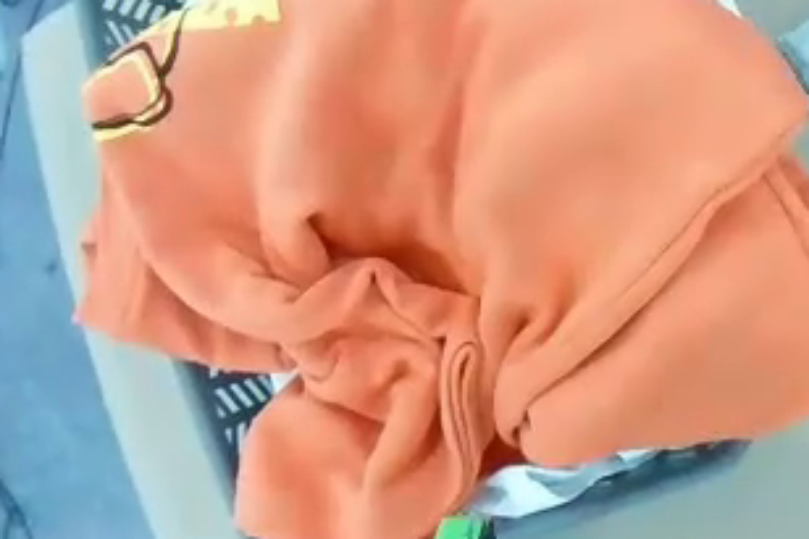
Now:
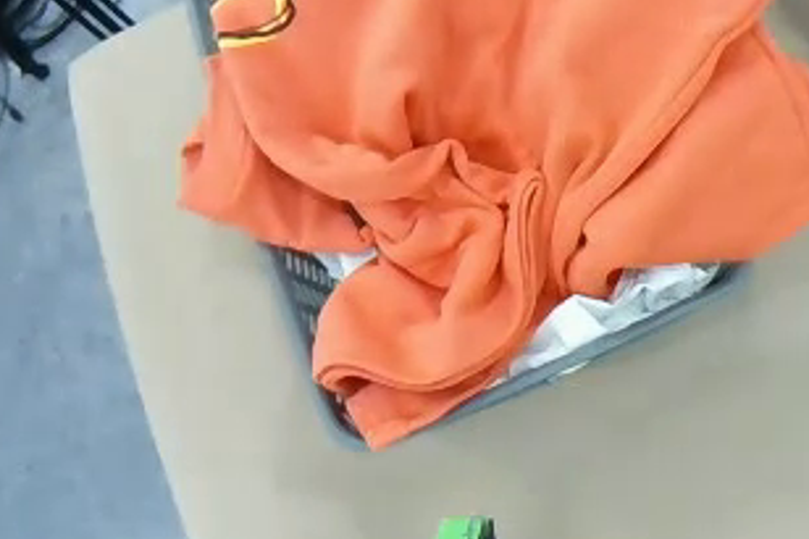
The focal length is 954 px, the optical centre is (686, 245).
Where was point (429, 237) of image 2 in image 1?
[355, 377]
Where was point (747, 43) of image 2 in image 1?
[755, 196]
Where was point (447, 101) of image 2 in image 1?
[373, 204]
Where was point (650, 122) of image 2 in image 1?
[611, 295]
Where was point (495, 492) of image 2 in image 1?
out of view
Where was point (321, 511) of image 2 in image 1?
out of view
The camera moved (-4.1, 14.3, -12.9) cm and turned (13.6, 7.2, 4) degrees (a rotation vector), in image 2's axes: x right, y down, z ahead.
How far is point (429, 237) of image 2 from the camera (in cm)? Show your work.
Same point in image 1: (355, 377)
Lens distortion: too large to triangulate
Depth by eye ≈ 43.7 cm
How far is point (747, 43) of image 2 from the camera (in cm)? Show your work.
Same point in image 1: (755, 196)
Lens distortion: small
Corrected for the turn = (755, 196) rotated by (-13.6, -7.2, -4) degrees = (639, 424)
Parallax in y = 424 − 43 = 381 px
Pixels from centre = 424 − 245 = 179 px
Depth = (focal length × move down − pixels from centre × move ahead) / parallax = (954 × 14.3 − 179 × (-12.9)) / 381 = (13642.2 − (-2309.1)) / 381 = 15951.3 / 381 = 41.9 cm
